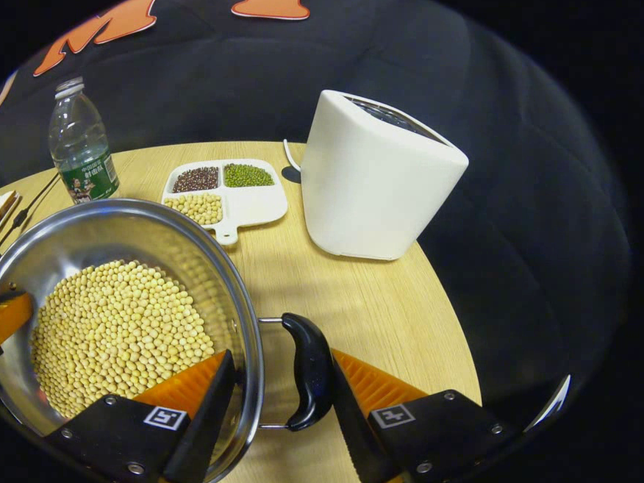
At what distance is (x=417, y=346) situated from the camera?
0.197 meters

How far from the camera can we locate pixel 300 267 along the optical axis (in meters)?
0.227

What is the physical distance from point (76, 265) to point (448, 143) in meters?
0.388

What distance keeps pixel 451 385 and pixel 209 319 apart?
9.69 inches

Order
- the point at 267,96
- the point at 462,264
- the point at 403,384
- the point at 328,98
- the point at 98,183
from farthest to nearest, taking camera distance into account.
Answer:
the point at 462,264 > the point at 267,96 > the point at 328,98 > the point at 98,183 > the point at 403,384

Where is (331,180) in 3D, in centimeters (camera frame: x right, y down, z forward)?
(0.9, -6.0, 19.7)

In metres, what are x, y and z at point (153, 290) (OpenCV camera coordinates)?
(-0.140, 0.046, 0.155)

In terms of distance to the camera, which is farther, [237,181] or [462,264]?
[462,264]

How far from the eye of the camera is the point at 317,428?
0.401 feet

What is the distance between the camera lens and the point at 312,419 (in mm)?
86

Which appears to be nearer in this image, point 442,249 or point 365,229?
point 365,229

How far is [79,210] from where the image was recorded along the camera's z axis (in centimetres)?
11.3

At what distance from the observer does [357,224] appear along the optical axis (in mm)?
210

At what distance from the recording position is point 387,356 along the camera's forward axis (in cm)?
18.2

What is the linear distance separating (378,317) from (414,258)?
11.6 cm

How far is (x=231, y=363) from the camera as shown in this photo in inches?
4.28

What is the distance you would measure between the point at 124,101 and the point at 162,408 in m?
0.611

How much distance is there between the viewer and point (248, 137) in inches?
18.48

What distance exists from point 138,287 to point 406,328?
0.831ft

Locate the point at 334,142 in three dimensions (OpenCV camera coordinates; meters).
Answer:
(0.015, -0.099, 0.191)

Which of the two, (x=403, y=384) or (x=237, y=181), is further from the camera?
(x=237, y=181)

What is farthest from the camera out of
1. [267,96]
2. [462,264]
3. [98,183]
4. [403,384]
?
[462,264]

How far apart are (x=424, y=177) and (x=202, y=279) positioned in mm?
194
